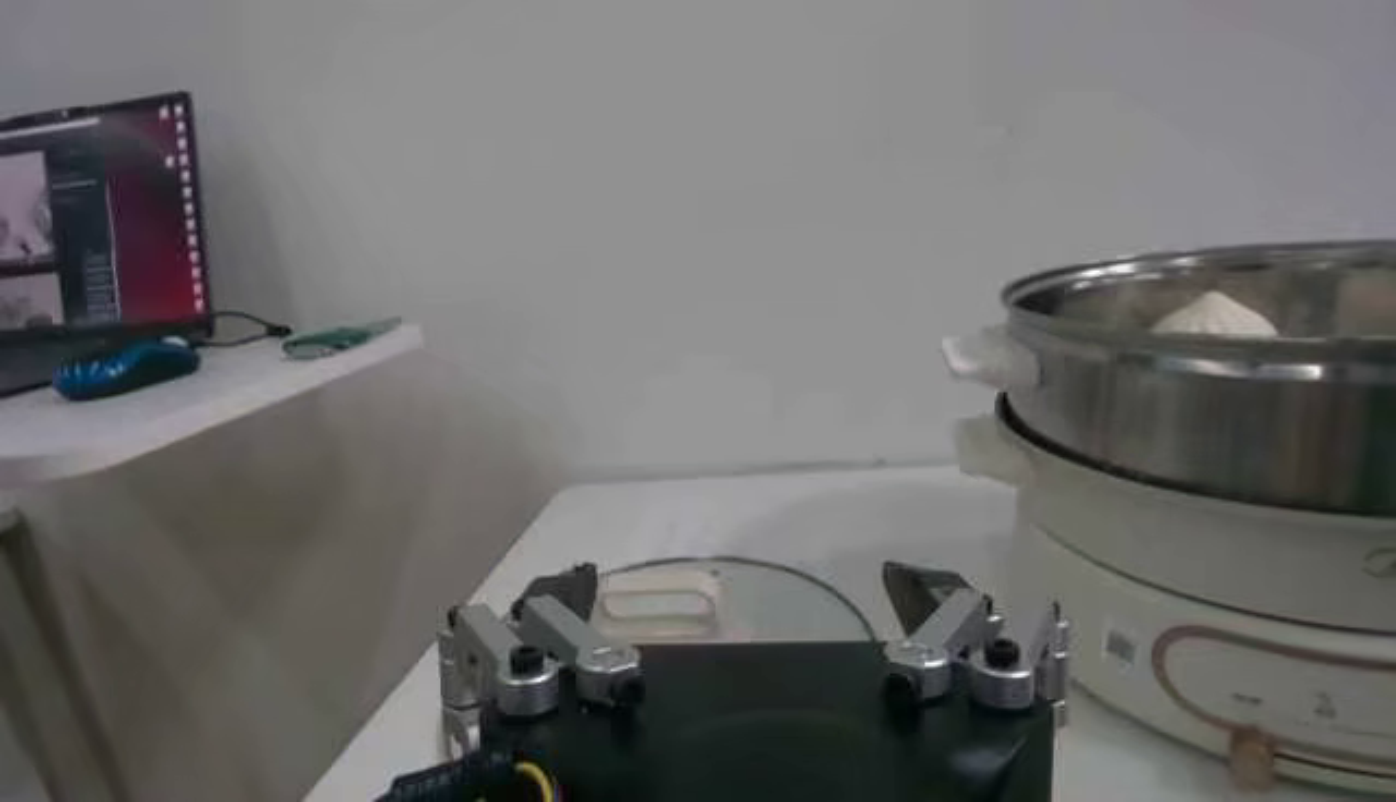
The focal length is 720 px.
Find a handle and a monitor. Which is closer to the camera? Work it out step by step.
Handle: at (991, 360), depth: about 39.4 cm
Monitor: at (103, 253), depth: about 74.6 cm
Comparison: 39.4 < 74.6
Closer: handle
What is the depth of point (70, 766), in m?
1.112
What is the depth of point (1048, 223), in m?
0.673
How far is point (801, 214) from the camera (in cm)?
70.3
